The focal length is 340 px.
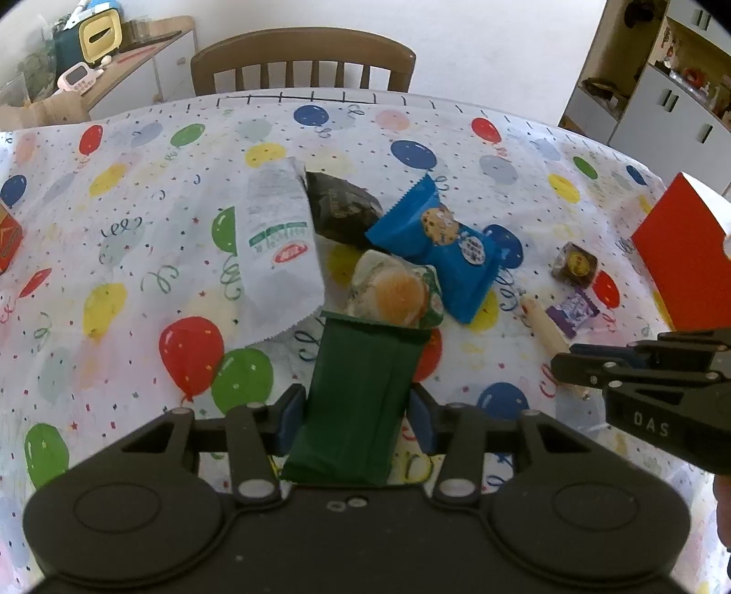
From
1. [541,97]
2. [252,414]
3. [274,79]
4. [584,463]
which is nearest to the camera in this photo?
[584,463]

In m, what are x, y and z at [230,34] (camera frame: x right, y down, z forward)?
(-0.374, -0.802, 0.687)

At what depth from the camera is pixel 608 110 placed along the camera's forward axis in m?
1.681

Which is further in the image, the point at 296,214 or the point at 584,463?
the point at 296,214

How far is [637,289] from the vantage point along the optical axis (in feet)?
0.809

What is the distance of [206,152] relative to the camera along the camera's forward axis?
283 millimetres

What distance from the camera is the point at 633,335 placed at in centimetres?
21.7

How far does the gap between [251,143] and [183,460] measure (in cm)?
30.8

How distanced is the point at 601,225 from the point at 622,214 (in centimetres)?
7.1

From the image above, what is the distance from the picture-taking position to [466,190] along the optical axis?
0.282 metres

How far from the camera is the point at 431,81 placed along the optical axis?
0.893 m

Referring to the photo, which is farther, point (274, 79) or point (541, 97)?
point (541, 97)

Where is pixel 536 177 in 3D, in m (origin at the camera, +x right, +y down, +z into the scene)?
(0.193, -0.147, 0.315)

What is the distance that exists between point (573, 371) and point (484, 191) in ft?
0.620

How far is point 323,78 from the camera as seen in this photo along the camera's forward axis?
0.604 metres

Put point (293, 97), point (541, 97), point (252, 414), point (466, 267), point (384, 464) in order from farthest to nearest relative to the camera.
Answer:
point (541, 97) > point (293, 97) > point (466, 267) > point (384, 464) > point (252, 414)

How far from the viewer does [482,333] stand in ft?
0.674

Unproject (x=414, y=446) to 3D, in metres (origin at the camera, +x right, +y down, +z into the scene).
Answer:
(0.028, 0.070, 0.166)

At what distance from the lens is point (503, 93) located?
0.920 meters

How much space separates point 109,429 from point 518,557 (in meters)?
0.199

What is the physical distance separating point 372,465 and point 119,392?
147 millimetres

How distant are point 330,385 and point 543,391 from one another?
13.7 cm

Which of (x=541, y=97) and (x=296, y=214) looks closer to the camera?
(x=296, y=214)
